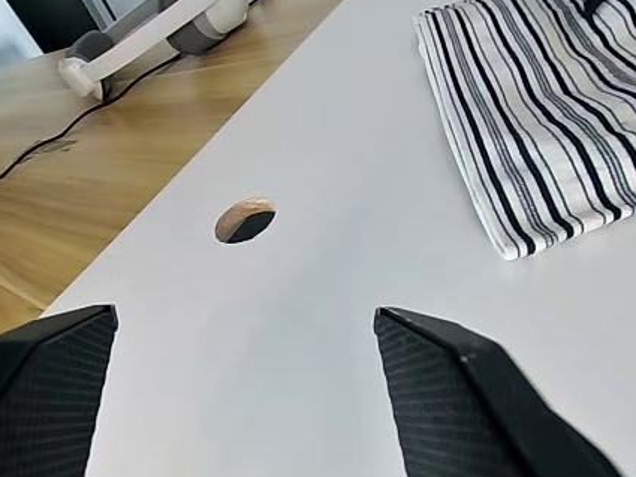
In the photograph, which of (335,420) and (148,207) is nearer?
(335,420)

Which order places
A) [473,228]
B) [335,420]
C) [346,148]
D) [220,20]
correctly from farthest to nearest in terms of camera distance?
[220,20] > [346,148] > [473,228] > [335,420]

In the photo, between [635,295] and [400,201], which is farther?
[400,201]

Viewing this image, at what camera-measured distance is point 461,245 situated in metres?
0.25

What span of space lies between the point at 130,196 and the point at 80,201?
79mm

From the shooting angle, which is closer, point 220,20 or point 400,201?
point 400,201

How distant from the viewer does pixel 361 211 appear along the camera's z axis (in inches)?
11.78

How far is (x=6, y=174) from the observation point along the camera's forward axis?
61.8 centimetres

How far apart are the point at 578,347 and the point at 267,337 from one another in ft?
0.46

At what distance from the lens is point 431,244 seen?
10.15 inches

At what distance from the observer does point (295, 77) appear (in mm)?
499

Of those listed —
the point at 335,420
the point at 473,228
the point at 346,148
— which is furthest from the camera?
the point at 346,148

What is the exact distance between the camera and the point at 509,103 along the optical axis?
326 mm

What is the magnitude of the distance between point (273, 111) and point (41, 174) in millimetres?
338

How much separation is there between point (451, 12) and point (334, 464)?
422mm

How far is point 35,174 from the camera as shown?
0.58 metres

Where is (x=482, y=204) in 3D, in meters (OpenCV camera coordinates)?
(0.089, -0.017, 0.267)

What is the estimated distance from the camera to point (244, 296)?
0.27 meters

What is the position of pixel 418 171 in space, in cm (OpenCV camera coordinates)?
(6.3, -4.2, 31.1)

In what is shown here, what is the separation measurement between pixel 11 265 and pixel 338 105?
346 mm

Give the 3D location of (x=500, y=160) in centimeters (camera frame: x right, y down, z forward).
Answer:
(10.4, -4.3, 28.8)

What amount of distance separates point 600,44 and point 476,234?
18.0cm

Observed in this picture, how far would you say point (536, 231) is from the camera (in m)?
0.24
